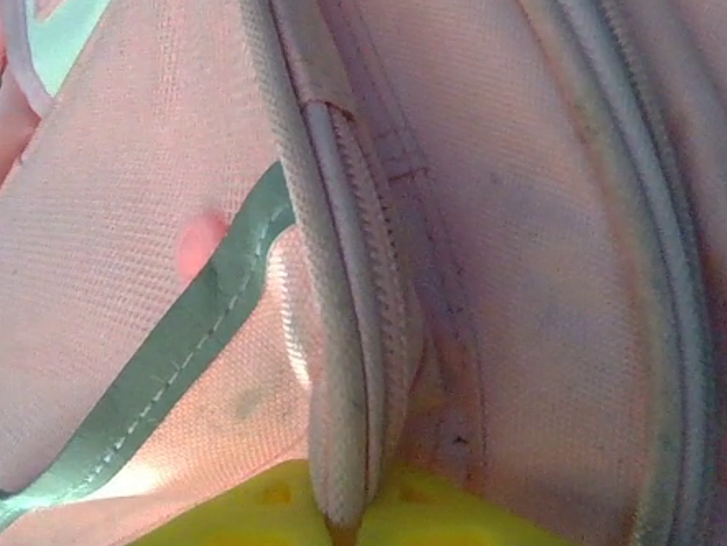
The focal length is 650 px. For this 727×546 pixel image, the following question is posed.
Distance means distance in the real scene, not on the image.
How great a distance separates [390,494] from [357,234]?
0.03 m

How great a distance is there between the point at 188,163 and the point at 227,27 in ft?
0.08

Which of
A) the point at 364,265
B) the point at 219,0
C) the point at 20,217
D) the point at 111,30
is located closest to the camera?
the point at 364,265

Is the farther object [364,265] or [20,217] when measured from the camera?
[20,217]

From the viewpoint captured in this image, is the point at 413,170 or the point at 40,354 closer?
the point at 413,170

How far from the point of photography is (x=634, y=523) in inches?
3.64

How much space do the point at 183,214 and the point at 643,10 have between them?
80mm

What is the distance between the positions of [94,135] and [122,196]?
2.1 centimetres

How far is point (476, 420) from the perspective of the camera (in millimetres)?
98

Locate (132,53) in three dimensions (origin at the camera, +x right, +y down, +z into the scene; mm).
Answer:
(-46, -44, 126)

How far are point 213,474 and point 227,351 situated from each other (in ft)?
0.08

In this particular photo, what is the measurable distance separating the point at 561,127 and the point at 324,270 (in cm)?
4.4

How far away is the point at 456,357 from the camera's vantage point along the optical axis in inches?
3.83

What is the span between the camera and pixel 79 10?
0.558 feet

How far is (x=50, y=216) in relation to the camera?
0.15m

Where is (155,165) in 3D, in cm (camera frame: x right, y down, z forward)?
(-3.9, -2.0, 11.7)

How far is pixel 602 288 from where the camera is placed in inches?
3.71

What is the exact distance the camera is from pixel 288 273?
0.266 feet

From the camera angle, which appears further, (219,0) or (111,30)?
(111,30)

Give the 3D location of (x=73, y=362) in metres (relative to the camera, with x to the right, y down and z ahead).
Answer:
(-0.064, 0.020, 0.140)

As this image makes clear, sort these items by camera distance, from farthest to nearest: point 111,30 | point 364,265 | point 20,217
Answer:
1. point 20,217
2. point 111,30
3. point 364,265

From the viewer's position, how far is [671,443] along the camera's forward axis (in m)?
0.09

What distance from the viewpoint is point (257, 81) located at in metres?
0.09
